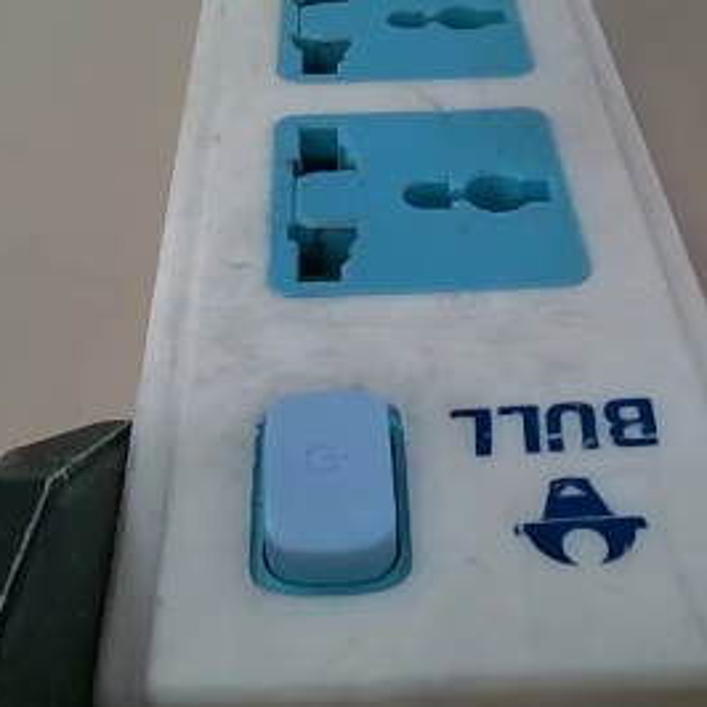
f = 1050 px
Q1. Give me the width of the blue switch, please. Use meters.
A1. 0.01

